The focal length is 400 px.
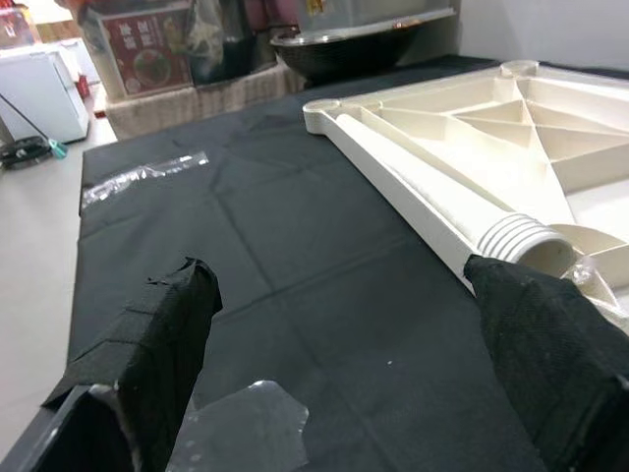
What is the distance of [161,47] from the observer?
98.1 cm

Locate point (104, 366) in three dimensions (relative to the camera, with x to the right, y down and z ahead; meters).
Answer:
(-0.034, 0.021, 0.062)

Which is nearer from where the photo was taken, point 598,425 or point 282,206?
point 598,425

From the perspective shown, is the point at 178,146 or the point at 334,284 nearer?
the point at 334,284

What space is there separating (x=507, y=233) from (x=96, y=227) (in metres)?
0.383

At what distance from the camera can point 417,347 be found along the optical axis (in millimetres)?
229

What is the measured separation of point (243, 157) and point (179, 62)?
63.5cm

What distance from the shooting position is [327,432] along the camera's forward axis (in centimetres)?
19.3

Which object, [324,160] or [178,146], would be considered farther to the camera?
[178,146]

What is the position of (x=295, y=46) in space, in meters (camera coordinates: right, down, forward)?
(-0.051, -0.390, 0.843)

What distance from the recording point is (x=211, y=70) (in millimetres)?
1033

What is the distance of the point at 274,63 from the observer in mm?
1130

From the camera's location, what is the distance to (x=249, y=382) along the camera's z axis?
0.225m

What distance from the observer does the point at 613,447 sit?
2.38 inches

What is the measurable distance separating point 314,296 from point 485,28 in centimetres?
76.5

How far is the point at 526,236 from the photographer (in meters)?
0.227

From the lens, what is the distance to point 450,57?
2.924 feet

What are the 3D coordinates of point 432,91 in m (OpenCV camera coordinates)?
(0.160, -0.198, 0.567)

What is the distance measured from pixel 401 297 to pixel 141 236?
25.7cm

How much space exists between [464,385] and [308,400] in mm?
81

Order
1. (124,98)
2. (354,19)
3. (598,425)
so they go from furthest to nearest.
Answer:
1. (124,98)
2. (354,19)
3. (598,425)

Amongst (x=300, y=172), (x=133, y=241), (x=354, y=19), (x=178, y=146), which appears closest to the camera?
(x=133, y=241)

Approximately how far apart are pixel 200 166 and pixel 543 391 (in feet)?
1.650
